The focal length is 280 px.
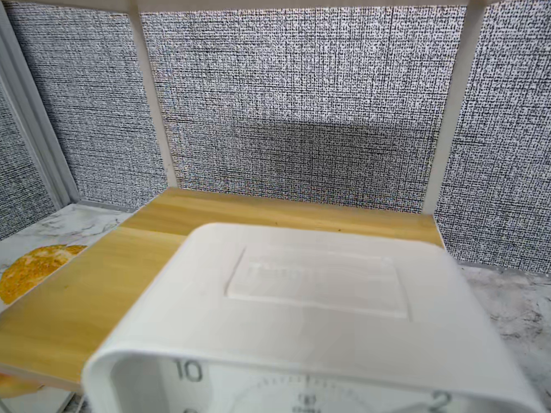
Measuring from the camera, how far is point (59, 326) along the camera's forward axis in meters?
0.183

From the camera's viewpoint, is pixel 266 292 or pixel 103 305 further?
pixel 103 305

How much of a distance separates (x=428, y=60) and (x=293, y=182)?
284mm

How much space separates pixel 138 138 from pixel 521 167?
0.696m

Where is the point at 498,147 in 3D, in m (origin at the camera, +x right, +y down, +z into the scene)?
(0.338, -0.083, 0.385)

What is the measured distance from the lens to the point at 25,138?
0.655 m

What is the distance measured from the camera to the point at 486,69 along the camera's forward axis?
0.352 m

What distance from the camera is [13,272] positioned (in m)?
0.412

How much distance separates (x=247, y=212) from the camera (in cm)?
28.5

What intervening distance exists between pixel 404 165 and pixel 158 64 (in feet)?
1.523

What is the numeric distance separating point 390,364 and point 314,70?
1.473 feet

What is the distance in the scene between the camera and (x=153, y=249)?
244 millimetres

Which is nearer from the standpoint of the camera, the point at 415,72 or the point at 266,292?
the point at 266,292

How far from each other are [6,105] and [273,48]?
56.7 centimetres

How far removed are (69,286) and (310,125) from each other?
37.8 centimetres

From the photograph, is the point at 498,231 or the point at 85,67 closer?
the point at 498,231

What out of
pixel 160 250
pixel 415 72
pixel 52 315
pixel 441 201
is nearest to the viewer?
pixel 52 315

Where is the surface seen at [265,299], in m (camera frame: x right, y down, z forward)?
(-0.002, 0.019, 0.061)

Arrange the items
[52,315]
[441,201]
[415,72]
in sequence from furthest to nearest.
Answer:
[441,201] → [415,72] → [52,315]

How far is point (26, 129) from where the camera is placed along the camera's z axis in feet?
2.116

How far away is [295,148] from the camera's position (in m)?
0.499

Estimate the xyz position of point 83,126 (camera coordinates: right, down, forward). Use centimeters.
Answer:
(-40.8, -16.1, 64.7)

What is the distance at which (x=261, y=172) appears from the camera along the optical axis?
1.779 feet
